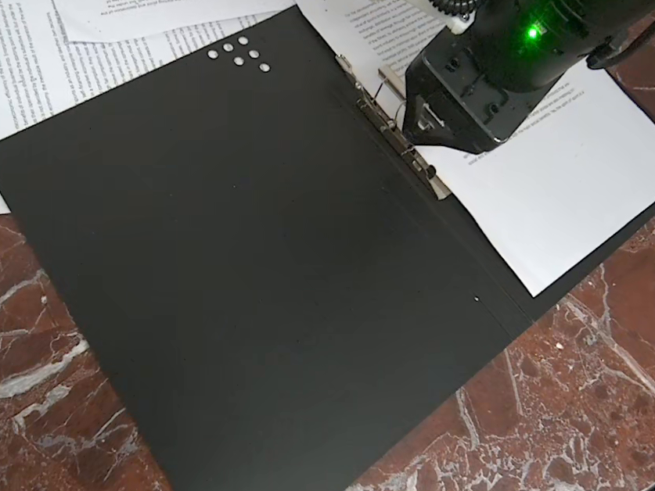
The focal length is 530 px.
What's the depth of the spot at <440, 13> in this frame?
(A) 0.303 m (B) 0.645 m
A
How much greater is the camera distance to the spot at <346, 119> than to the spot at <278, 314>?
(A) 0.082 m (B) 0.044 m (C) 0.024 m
A
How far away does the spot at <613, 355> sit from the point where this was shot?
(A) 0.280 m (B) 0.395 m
B
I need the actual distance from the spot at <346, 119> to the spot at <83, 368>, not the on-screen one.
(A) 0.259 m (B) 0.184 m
A
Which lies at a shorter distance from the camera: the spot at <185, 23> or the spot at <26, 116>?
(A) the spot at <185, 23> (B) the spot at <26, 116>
B
